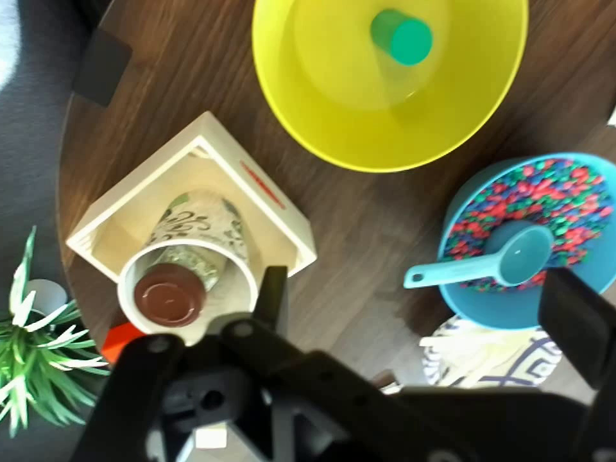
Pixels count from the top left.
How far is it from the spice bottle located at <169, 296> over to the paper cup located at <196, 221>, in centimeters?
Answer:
around 6cm
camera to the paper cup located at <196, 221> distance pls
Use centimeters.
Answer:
around 33cm
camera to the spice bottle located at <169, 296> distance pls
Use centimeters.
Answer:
around 30cm
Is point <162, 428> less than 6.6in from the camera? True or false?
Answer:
true
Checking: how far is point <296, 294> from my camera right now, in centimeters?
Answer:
around 47cm
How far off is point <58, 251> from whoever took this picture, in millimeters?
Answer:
around 1122mm
